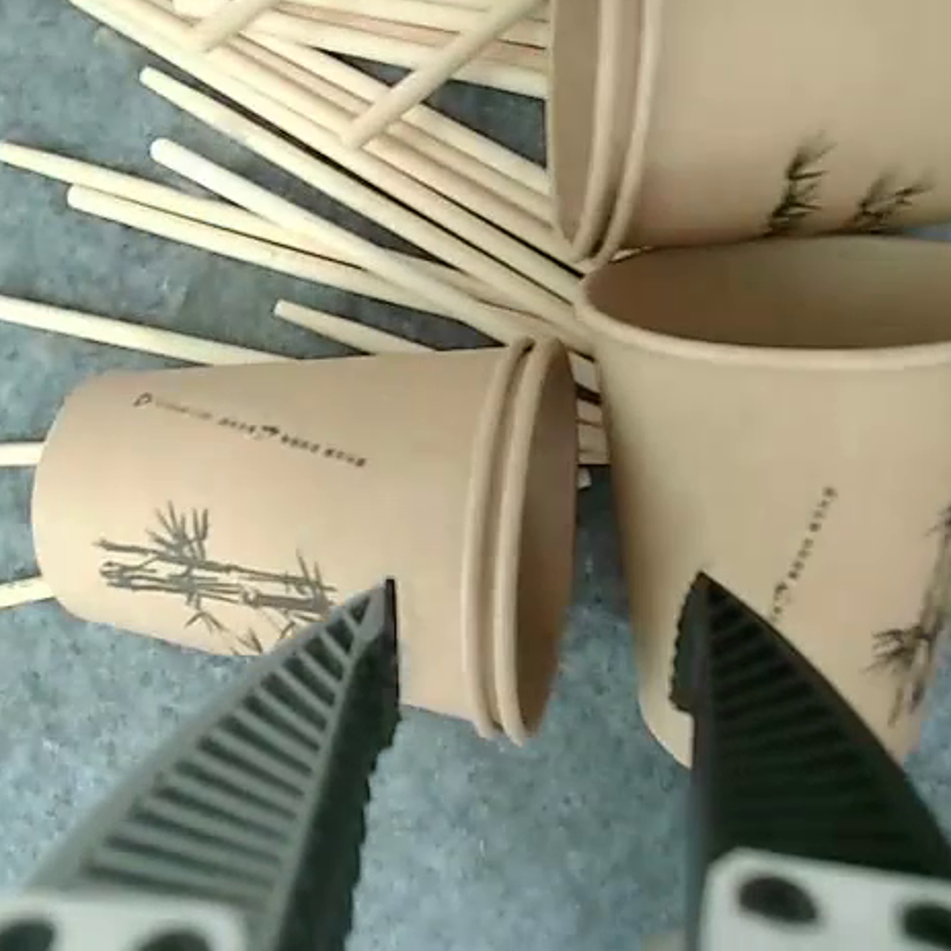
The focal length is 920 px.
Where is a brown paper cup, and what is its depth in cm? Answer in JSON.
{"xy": [218, 504], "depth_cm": 16.0}
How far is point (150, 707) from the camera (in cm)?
23.1
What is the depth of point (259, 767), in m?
0.094
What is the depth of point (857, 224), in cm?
16.6
